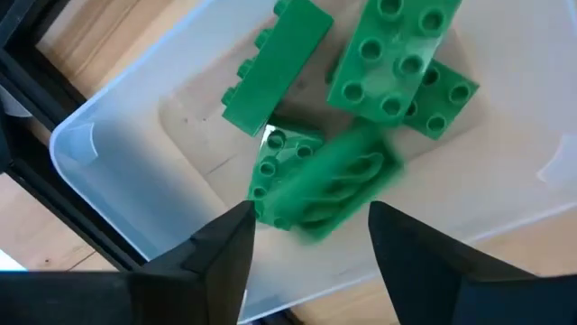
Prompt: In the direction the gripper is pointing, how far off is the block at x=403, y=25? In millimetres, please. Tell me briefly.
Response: 19 millimeters or so.

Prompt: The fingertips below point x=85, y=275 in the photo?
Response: No.

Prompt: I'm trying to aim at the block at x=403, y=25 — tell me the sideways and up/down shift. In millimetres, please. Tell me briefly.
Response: Go 31 millimeters to the right and 67 millimeters up.

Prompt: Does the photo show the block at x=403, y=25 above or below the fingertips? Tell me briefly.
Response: In the photo, the block at x=403, y=25 is above the fingertips.

